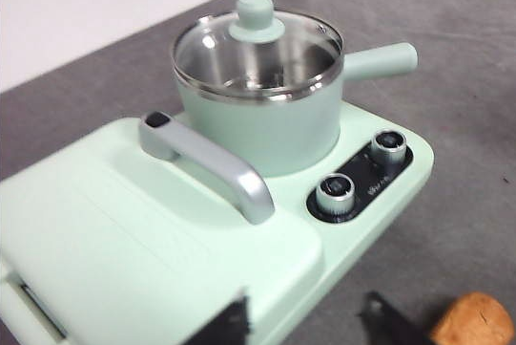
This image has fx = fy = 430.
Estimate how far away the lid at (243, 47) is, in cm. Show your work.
Physical size: about 15.2 cm
Endpoints: (173, 47), (341, 47)
Size in the image = 341 - 173 = 168 px
Distance = focal length * physical size / size in the image = 430 * 15.2 / 168 = 38.9 cm
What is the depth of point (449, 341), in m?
0.316
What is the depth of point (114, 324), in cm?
27.8
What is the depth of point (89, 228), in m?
0.334
